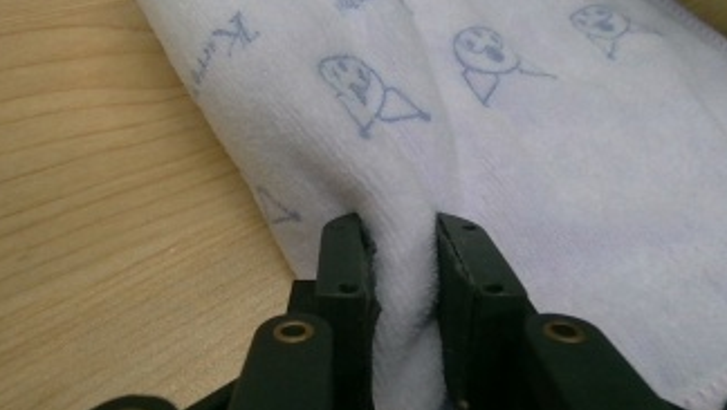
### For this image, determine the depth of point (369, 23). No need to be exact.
11 centimetres.

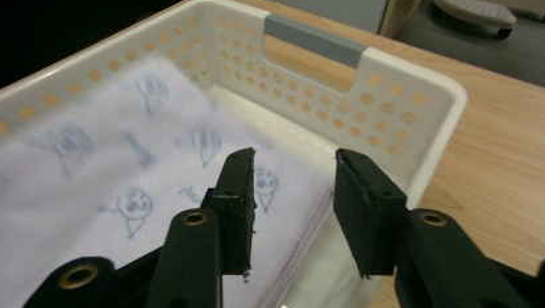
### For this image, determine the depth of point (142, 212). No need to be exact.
19 centimetres.

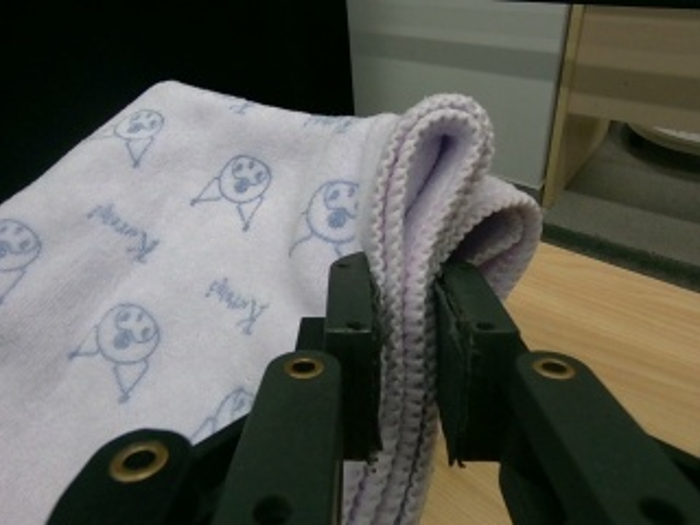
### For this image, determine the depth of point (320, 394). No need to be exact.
6 centimetres.

